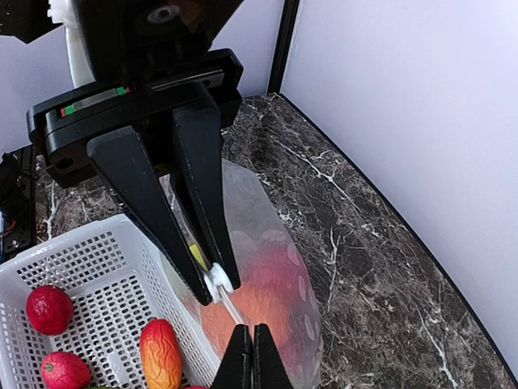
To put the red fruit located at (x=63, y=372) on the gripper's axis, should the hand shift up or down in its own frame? down
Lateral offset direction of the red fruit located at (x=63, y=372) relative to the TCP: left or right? left
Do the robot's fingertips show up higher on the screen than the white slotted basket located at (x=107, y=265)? no
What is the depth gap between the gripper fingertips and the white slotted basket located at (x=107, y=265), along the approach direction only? 23.0 cm
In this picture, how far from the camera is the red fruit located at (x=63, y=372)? 23.9 cm
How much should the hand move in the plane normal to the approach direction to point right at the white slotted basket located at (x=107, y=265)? 22.1 cm left, 17.1 cm down
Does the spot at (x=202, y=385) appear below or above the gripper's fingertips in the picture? below
